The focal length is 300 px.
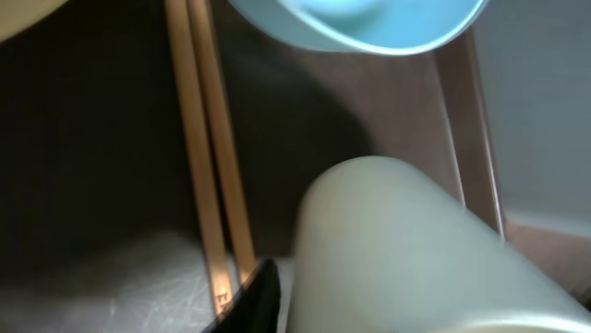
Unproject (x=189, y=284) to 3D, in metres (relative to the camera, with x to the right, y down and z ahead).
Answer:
(-0.043, 0.046, 0.118)

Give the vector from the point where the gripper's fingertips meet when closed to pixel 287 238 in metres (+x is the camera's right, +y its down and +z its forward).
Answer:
(-0.004, -0.002, 0.040)

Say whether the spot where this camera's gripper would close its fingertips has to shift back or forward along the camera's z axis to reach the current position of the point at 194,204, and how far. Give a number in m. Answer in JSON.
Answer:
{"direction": "forward", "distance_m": 0.020}

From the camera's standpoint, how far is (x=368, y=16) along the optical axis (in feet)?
0.42

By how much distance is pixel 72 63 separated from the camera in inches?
3.70

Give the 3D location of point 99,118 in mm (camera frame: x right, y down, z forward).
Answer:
(-66, -16, 99)

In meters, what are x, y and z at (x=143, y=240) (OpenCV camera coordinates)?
(-0.056, 0.027, 0.109)

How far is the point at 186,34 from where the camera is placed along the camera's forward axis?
0.352ft

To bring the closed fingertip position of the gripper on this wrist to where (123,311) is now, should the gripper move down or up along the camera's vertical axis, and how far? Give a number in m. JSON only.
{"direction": "down", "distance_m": 0.019}

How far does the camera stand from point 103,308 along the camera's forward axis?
4.14 inches

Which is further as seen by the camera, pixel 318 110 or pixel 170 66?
pixel 318 110

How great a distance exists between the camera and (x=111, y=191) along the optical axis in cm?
10.3

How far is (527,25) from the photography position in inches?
5.89

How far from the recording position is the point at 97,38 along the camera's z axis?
0.10 m

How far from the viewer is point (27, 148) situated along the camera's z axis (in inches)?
3.59

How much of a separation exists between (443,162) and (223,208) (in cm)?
13.0

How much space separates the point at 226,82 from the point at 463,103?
0.14 metres

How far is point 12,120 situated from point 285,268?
0.363 feet

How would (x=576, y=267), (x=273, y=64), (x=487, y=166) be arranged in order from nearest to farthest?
(x=273, y=64) → (x=487, y=166) → (x=576, y=267)

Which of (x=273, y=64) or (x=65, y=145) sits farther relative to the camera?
(x=273, y=64)

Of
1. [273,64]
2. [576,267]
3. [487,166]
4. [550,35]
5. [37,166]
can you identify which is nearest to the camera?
[37,166]

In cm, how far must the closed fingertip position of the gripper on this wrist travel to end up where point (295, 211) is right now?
4.2

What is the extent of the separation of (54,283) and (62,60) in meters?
0.07

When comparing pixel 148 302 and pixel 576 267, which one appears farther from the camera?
pixel 576 267

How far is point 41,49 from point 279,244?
108 millimetres

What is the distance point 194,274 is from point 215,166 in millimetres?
44

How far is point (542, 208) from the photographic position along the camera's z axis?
0.625 ft
